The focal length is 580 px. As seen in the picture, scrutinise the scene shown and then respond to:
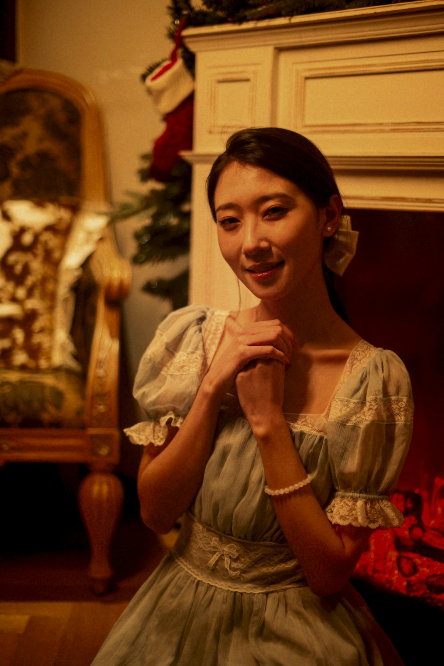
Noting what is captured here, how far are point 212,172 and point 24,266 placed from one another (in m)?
1.41

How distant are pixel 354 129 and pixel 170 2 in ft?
3.76

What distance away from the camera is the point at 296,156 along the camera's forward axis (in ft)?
2.64

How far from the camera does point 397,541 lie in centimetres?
156

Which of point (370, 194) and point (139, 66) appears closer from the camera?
point (370, 194)

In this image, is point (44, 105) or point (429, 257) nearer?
point (429, 257)

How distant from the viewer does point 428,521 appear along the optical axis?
5.06 feet

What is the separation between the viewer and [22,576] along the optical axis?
179 centimetres

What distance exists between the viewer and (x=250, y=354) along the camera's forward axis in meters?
0.79

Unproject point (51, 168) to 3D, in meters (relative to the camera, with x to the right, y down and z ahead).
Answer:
(-0.66, -0.63, 2.23)

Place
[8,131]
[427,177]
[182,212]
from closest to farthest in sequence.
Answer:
[427,177]
[182,212]
[8,131]

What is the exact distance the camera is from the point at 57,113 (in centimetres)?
224

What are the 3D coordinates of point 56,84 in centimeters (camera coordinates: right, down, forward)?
(-64, -96, 223)

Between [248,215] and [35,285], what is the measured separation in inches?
58.3

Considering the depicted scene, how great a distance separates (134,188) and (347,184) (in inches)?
46.2

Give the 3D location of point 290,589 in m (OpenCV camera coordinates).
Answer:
(0.10, 0.36, 0.81)

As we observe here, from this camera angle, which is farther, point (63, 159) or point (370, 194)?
point (63, 159)

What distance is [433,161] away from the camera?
1.34m

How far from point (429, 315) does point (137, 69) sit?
5.04ft

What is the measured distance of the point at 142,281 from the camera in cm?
244

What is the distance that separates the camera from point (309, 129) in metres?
1.51

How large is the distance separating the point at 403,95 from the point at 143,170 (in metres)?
0.92

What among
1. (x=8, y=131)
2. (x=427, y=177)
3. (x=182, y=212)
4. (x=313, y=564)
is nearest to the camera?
(x=313, y=564)
